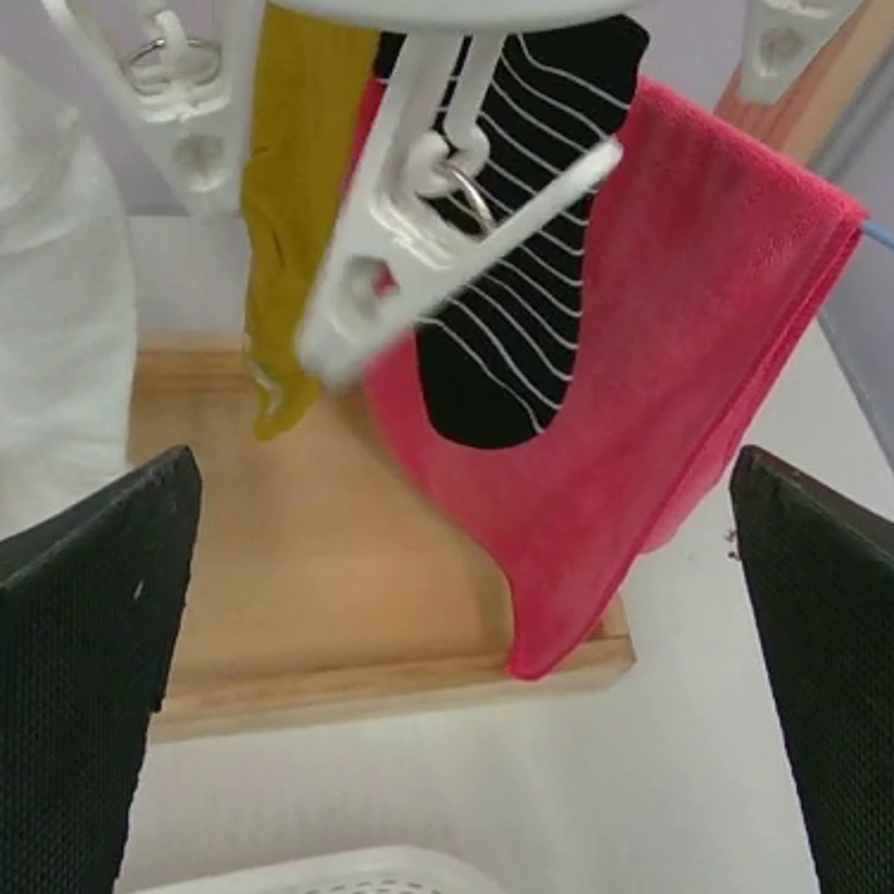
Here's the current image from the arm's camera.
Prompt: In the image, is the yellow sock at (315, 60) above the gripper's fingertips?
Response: Yes.

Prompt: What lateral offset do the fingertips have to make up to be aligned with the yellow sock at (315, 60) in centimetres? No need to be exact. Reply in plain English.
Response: About 5 centimeters left.

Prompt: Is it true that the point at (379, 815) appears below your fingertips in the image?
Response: Yes.

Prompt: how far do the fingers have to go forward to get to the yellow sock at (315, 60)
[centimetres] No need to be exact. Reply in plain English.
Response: 19 centimeters ahead.

